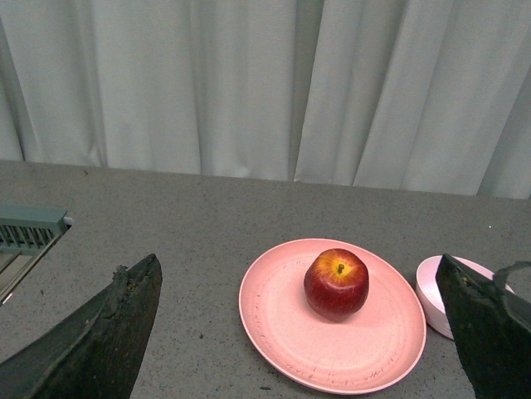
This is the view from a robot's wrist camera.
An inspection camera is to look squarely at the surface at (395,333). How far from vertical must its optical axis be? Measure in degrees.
12
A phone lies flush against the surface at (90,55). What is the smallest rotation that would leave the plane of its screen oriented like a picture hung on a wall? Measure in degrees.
2
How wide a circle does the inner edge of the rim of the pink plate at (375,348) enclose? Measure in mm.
219
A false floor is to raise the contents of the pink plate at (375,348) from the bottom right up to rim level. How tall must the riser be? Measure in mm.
23
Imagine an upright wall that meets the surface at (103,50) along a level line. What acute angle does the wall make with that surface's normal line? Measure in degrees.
88
